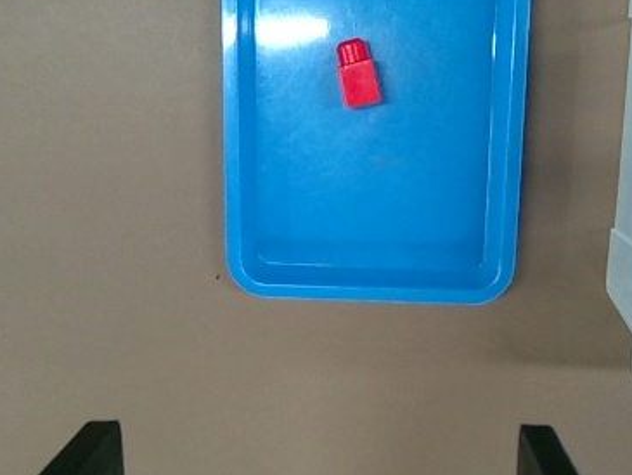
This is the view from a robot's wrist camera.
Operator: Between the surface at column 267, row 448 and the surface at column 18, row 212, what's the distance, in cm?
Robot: approximately 34.2cm
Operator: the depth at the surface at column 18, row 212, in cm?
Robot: approximately 67.4cm
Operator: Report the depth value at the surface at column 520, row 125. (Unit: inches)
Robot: approximately 22.7in
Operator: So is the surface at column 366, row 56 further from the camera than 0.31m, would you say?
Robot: yes
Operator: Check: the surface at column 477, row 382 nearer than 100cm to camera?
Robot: yes
